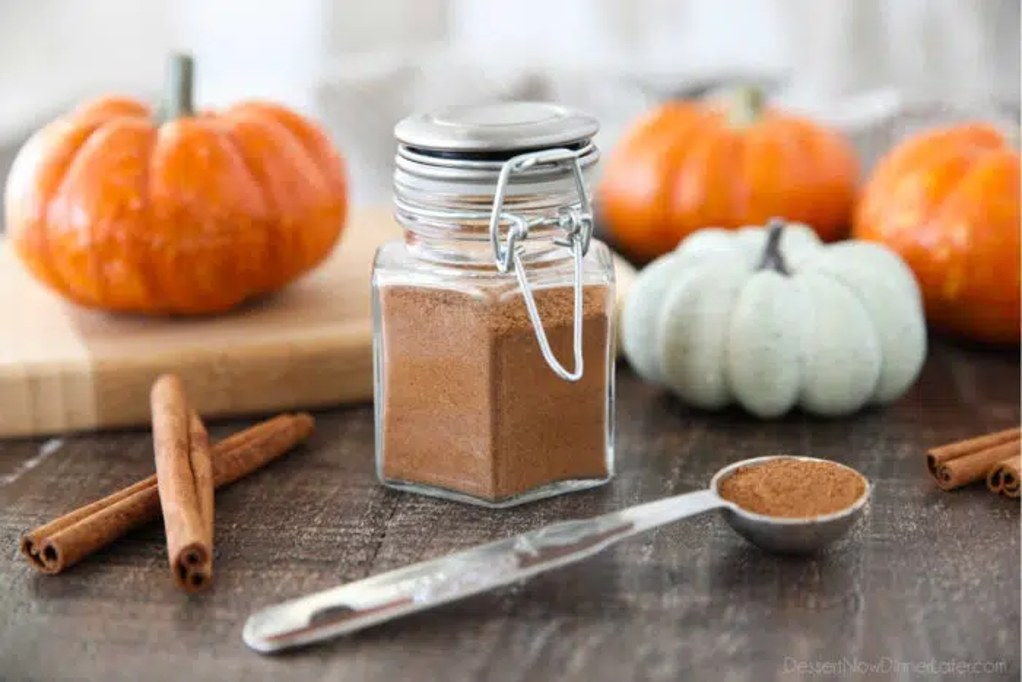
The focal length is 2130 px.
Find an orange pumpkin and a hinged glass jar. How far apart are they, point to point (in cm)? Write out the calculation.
Orange pumpkin: pixel (723, 175), depth ≈ 68.3 cm
Hinged glass jar: pixel (495, 310), depth ≈ 49.1 cm
Difference across the image ≈ 8.5 cm
Depth difference = 68.3 - 49.1 = 19.2 cm
Total distance = √(difference across the image² + depth difference²) = √(8.5² + 19.2²) = 21.0 cm
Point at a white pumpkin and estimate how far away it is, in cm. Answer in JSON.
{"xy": [777, 323], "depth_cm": 55.1}
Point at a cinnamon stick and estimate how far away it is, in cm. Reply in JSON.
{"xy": [146, 498], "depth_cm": 49.8}
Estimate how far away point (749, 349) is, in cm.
55.2
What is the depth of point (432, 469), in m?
0.512
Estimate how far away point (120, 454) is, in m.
0.547
